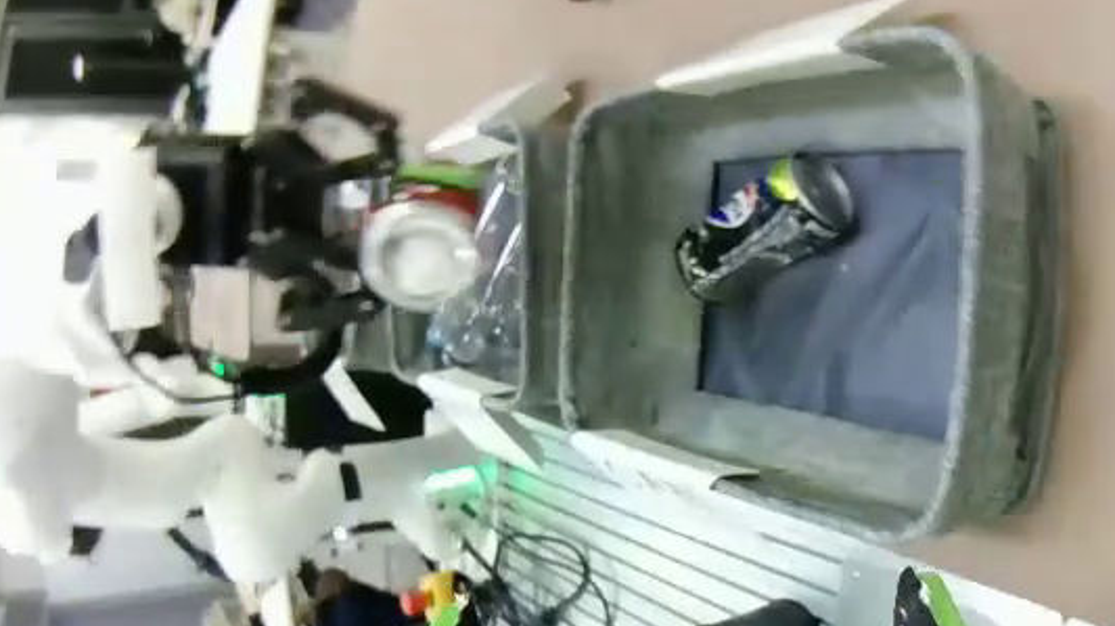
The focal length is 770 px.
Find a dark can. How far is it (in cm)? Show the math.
Position in the image: (781, 220)
Edge pixels: (742, 190), (784, 267)
Apparent size = √((784 − 742)² + (267 − 190)²) = 88 px
True size ≈ 5.3 cm
Distance = focal length × true size / apparent size = 770 × 5.3 / 88 = 46.4 cm
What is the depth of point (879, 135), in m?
0.399
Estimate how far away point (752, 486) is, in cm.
38.6
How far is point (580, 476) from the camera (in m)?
0.926
